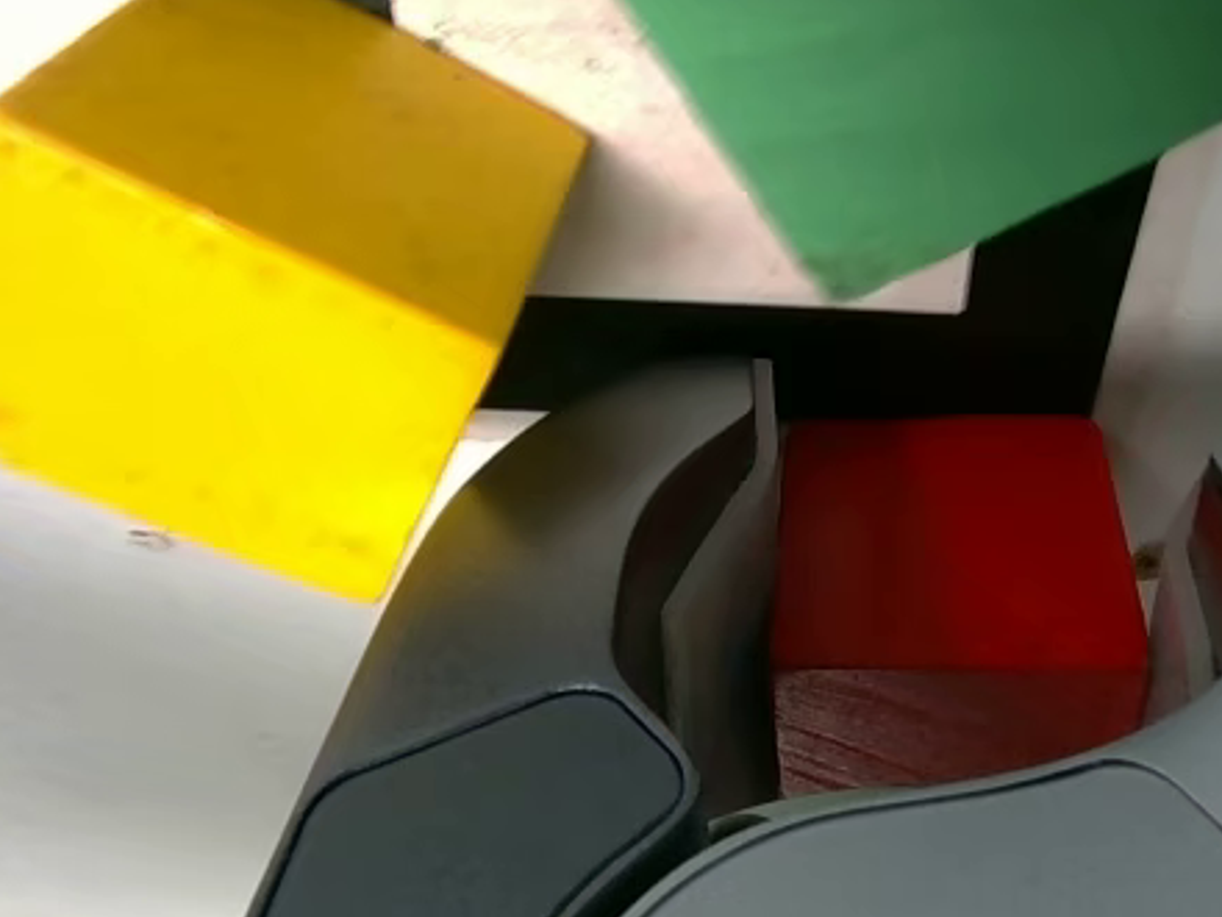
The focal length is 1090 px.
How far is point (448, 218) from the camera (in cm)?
9.1
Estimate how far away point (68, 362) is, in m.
0.090
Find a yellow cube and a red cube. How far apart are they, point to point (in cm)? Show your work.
Yellow cube: pixel (245, 365), depth ≈ 8.8 cm
Red cube: pixel (959, 565), depth ≈ 11.3 cm
Offset across the image ≈ 6.6 cm
Depth offset = 11.3 - 8.8 = 2.5 cm
Straight-line distance = √(offset across the image² + depth offset²) = √(6.6² + 2.5²) = 7.1 cm
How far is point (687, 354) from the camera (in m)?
0.127
